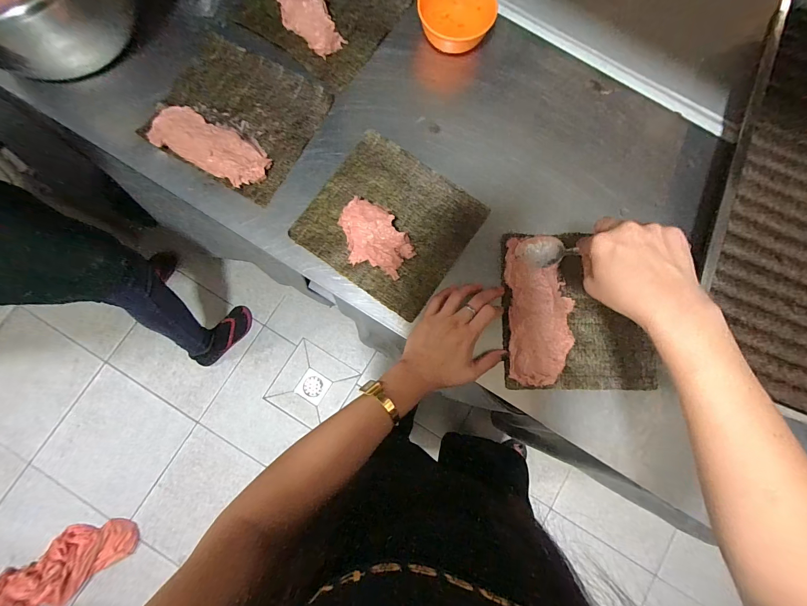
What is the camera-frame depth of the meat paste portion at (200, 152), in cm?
45.0
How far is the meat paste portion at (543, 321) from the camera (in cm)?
43.8
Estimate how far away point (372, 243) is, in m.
0.42
